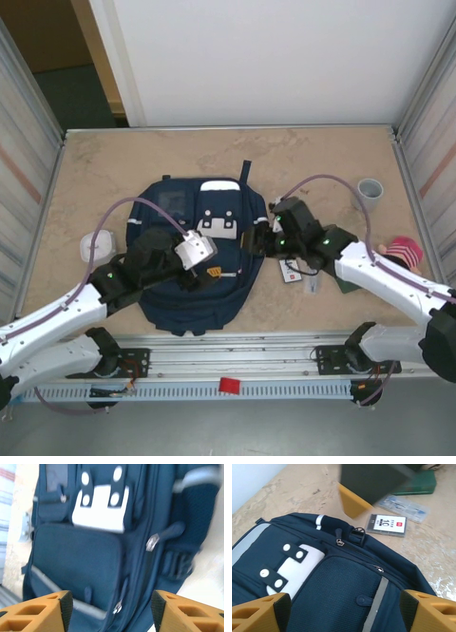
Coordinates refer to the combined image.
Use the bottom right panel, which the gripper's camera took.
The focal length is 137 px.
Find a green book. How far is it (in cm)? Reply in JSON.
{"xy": [417, 483], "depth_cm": 34.6}
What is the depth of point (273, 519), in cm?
32.5
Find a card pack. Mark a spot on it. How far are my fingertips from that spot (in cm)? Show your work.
Where the fingertips would meet: at (343, 596), depth ≈ 9.4 cm
Card pack: at (386, 525), depth ≈ 31.3 cm
Ahead = object depth - fingertip depth = 31.3 - 9.4 = 21.9 cm
Right of the fingertips ≈ 10.1 cm
Down from the fingertips ≈ -8.4 cm
Total distance = √(ahead² + right² + down²) = √(21.9² + 10.1² + (-8.4)²) = 25.5 cm
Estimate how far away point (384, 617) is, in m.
0.164
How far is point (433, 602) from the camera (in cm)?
7.0
